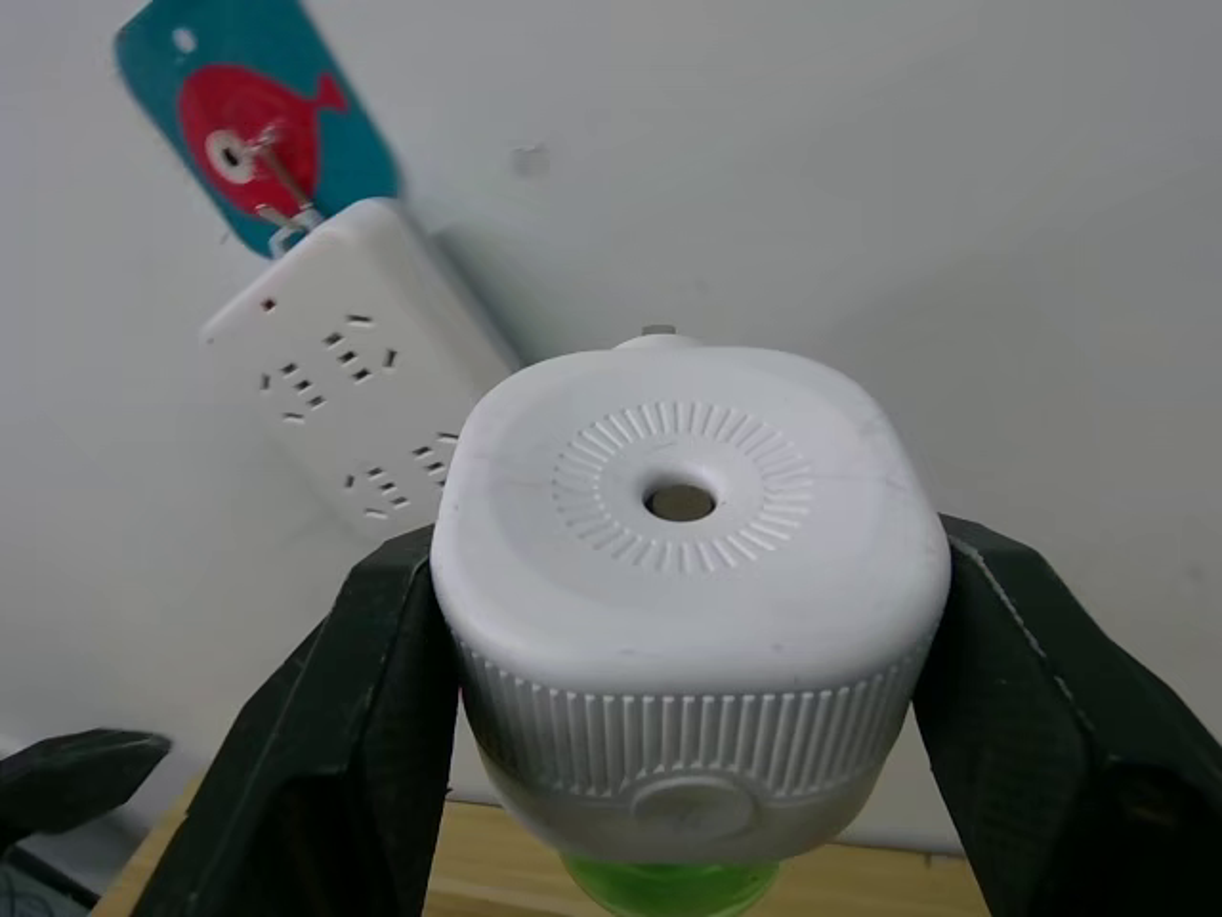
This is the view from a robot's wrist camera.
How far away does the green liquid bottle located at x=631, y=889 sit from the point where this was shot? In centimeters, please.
9.7 centimeters

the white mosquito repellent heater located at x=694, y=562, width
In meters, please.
0.050 meters

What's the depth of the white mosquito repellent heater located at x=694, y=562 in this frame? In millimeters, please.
76 millimeters

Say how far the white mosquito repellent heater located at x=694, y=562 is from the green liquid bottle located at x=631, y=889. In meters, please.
0.050 meters

